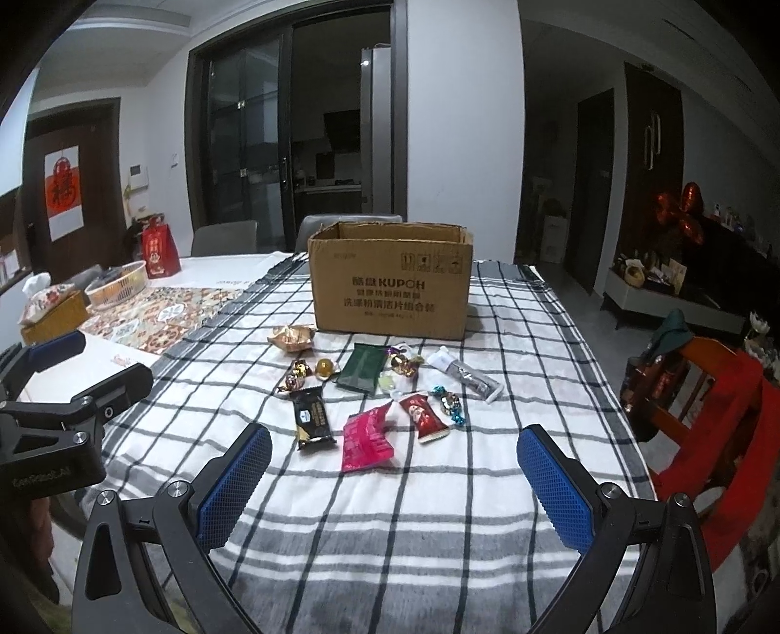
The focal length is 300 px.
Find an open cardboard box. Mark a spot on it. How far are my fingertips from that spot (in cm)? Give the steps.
Where the fingertips would meet: at (397, 419), depth ≈ 12.9 cm
Open cardboard box: at (392, 280), depth ≈ 41.7 cm
Forward = object depth − fingertip depth = 41.7 − 12.9 = 28.8 cm
Right of the fingertips ≈ -0.4 cm
Down from the fingertips ≈ -11.4 cm
Distance = √(forward² + right² + down²) = √(28.8² + (-0.4)² + (-11.4)²) = 31.0 cm
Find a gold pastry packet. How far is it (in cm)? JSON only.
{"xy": [292, 336], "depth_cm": 41.3}
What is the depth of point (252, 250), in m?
0.960
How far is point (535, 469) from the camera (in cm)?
9.1
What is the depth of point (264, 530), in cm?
20.1
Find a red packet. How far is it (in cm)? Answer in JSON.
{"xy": [425, 415], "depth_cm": 30.4}
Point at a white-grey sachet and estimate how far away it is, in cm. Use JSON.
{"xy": [463, 373], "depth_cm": 37.2}
